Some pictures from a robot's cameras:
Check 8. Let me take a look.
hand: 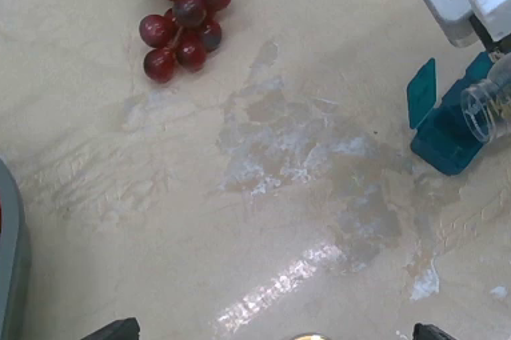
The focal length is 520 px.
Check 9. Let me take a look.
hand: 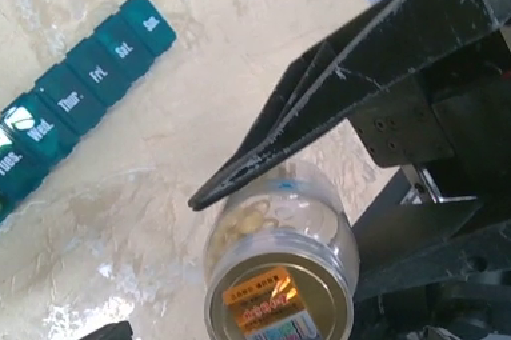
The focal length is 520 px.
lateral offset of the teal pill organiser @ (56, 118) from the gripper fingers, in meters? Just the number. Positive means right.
-0.137
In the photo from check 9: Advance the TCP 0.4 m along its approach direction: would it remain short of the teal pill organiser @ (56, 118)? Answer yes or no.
no
